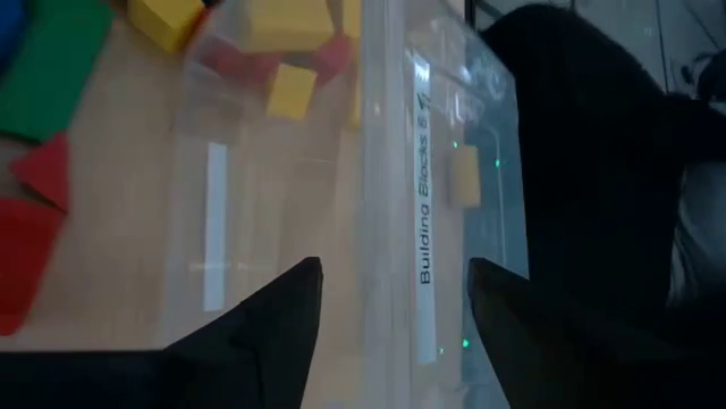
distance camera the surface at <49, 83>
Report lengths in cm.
20.0 cm
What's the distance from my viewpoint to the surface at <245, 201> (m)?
0.269 m
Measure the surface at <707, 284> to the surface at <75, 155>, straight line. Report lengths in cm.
83.4 cm
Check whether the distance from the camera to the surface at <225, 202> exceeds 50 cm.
Nope
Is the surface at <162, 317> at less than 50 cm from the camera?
Yep
